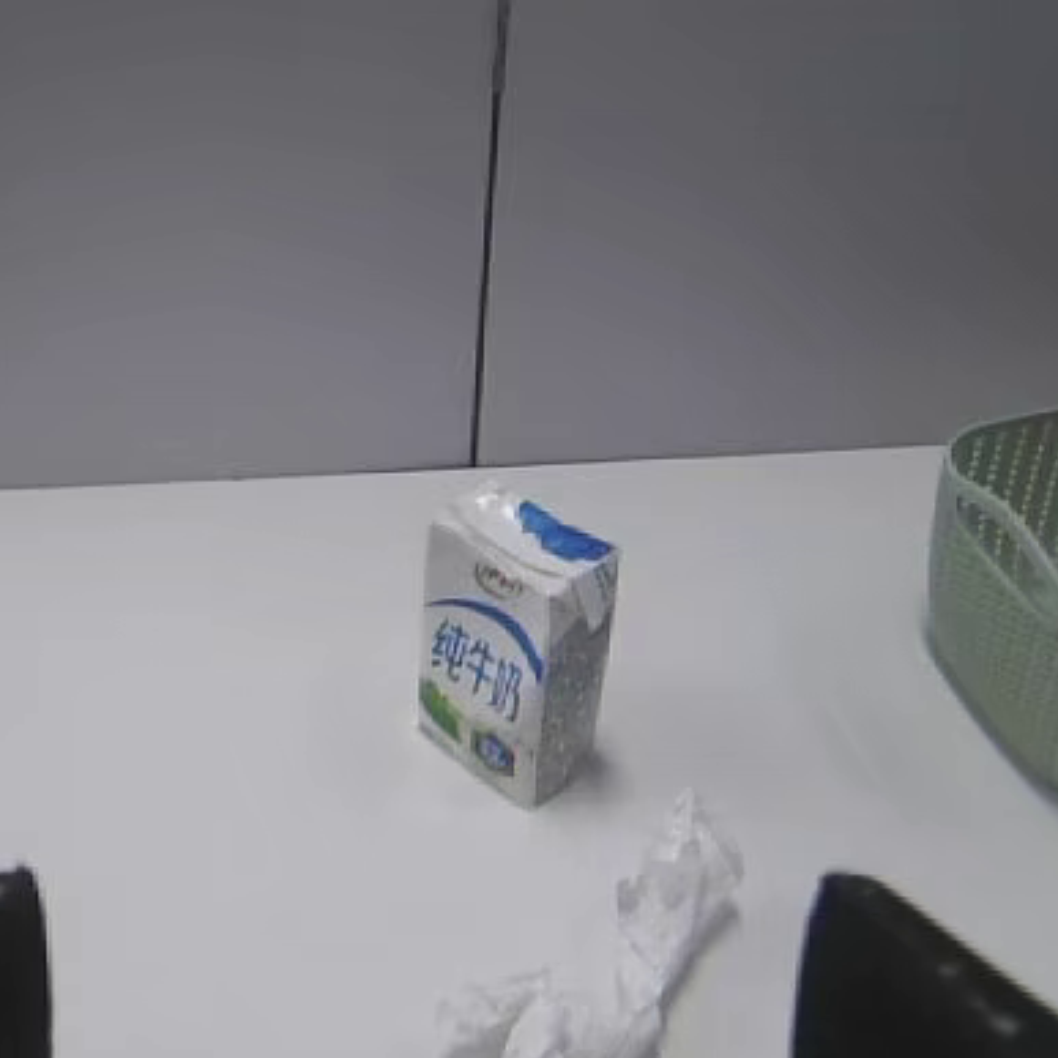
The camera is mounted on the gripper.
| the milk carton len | 11cm |
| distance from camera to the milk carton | 46cm |
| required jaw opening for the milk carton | 7cm |
